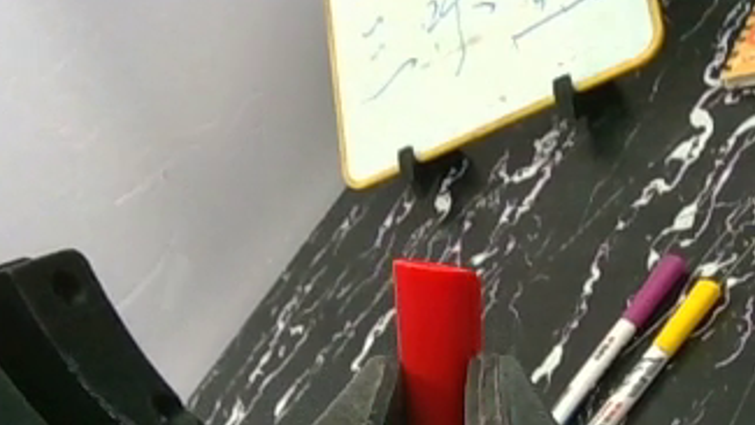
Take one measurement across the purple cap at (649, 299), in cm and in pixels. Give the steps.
True size ~ 4.2 cm
Edge pixels: (632, 323), (681, 258)
Size in pixels = sqrt((681 - 632)**2 + (323 - 258)**2) = 81 px
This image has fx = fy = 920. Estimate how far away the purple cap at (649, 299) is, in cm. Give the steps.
Depth = focal length * true size / size in pixels = 920 * 4.2 / 81 = 47.7 cm
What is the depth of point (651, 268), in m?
0.488
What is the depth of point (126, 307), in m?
0.756
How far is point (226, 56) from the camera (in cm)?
79.9
